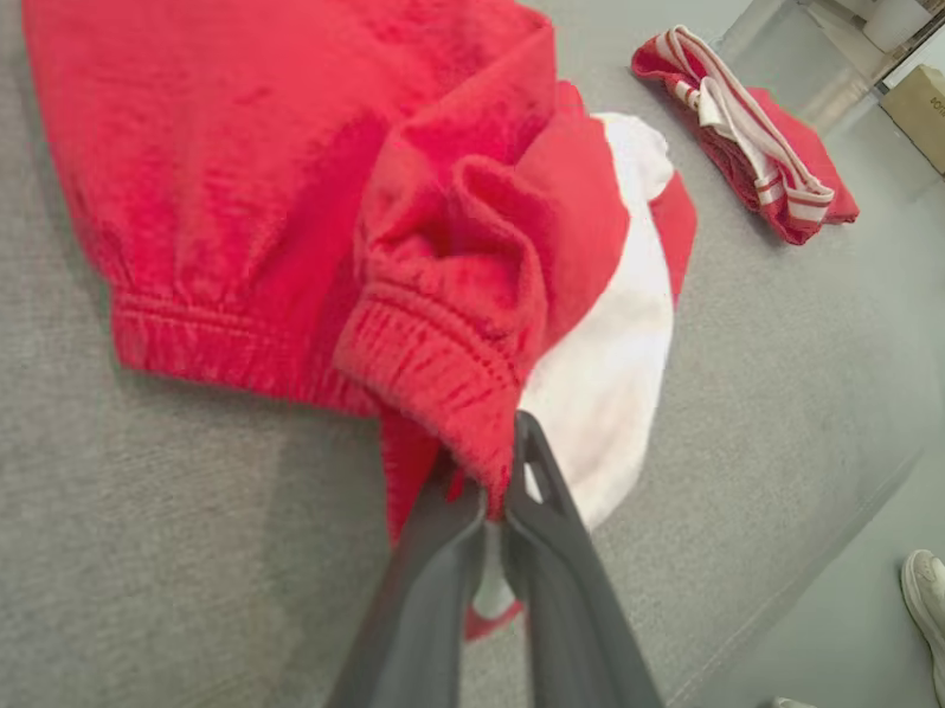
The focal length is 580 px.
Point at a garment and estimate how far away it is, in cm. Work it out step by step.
Location: (763, 146)
Edges: (664, 32), (826, 222)
Span in the image = sqrt((826 - 664)^2 + (222 - 32)^2) = 250 px
Real span ≈ 16.4 cm
Distance from the camera = focal length * real span / span in the image = 580 * 16.4 / 250 = 38.0 cm
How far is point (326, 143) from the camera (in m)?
0.17
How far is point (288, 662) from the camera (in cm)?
13.5
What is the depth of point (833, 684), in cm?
72.6
